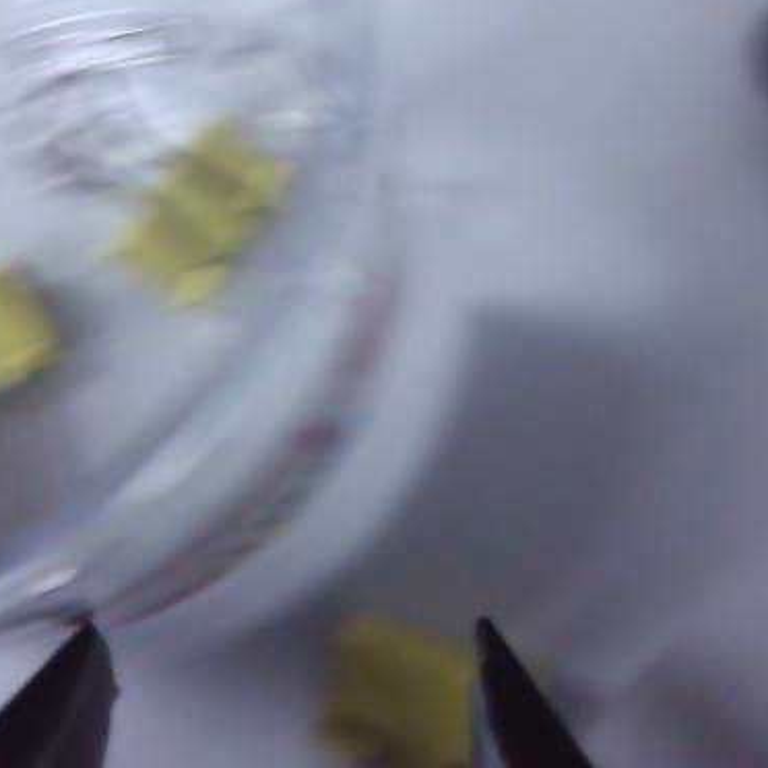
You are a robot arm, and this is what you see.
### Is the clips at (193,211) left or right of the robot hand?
left

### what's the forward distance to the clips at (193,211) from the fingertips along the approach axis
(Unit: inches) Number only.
2.5

